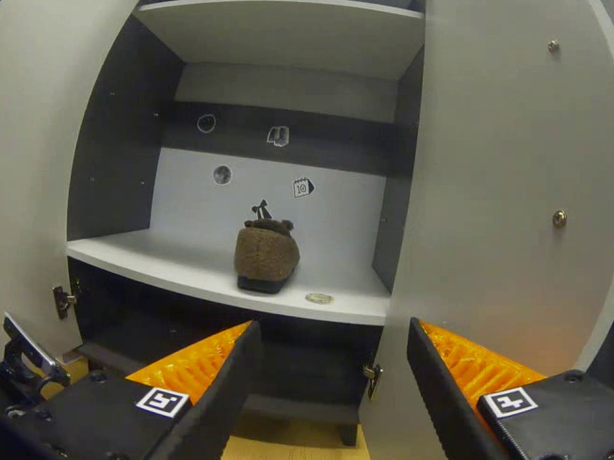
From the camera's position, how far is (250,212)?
0.633m

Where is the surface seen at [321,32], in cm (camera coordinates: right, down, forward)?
(1.6, -35.8, 38.5)

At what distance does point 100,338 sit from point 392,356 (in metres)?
0.472

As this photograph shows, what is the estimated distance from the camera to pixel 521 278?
12.0 cm

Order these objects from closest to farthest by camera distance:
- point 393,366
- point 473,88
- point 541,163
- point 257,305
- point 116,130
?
point 541,163
point 473,88
point 393,366
point 257,305
point 116,130

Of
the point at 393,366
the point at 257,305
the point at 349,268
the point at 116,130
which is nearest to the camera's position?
the point at 393,366

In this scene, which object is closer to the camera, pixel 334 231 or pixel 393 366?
pixel 393 366

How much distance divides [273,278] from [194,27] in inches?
19.47

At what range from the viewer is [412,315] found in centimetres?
25.6

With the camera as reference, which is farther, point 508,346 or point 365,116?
point 365,116

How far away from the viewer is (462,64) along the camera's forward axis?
195 millimetres

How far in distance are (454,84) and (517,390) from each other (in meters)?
0.264

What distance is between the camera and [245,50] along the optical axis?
0.488 meters

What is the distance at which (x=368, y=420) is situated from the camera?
299mm

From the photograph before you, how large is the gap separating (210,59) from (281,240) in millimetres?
507

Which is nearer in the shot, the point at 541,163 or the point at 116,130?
the point at 541,163

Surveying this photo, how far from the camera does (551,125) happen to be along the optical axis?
0.329ft

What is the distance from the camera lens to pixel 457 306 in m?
0.181

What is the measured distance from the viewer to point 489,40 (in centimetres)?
14.8

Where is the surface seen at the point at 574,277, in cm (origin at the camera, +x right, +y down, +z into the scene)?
(10.4, 2.6, 8.3)

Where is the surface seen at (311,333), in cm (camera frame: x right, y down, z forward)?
(0.5, 24.9, 60.2)

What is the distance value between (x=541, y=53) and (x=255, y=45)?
519mm

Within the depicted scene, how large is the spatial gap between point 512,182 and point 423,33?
1.190ft
